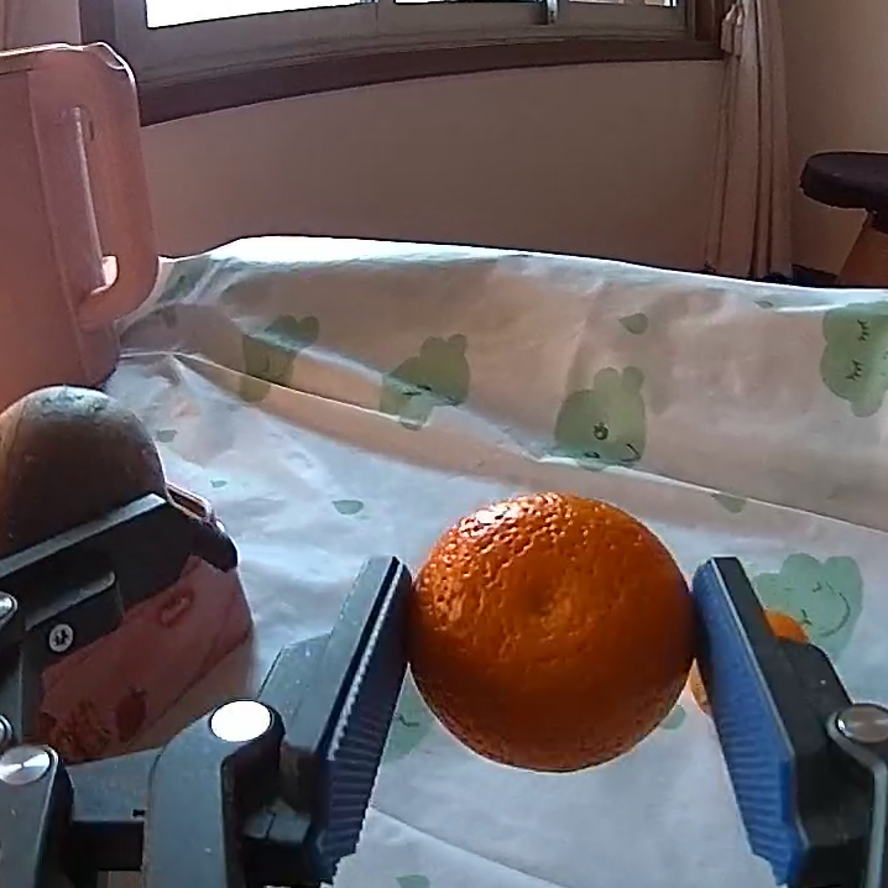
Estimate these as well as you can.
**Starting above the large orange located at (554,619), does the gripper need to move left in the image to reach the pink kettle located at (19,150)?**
yes

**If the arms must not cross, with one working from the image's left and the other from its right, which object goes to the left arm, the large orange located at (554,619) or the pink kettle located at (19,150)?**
the pink kettle

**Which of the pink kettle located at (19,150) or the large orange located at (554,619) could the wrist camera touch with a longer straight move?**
the pink kettle

